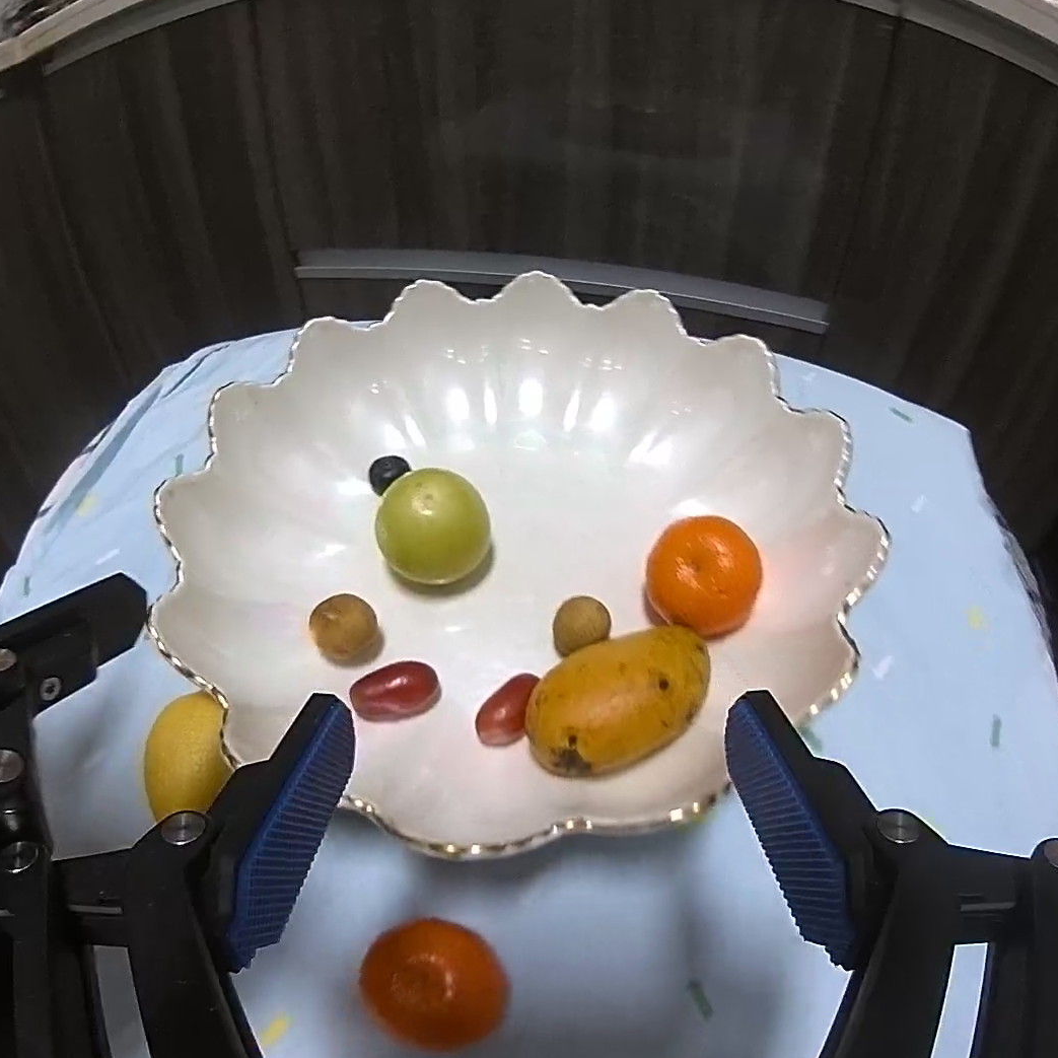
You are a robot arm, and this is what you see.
Someone told to hand over the left one of the mango and the green apple, as seen in this photo, gives the mango. Was that wrong?
Answer:
yes
To set a cup down right next to the yellow citrus, which side of the image should it go on, left or right?
Answer:
left
Would the horizontal pixel coordinate of the centre be smaller than that of the light blue cloth at <935, 626>?
Answer:
yes
If a crop box centered on the orange at <432, 982> were slid until it was centered on the yellow citrus, would it slide right or left?
Answer:
left
If an outpainting tool extended the scene outward past the orange at <432, 982>, away from the mango, which border would grow, left or right?
Answer:
left
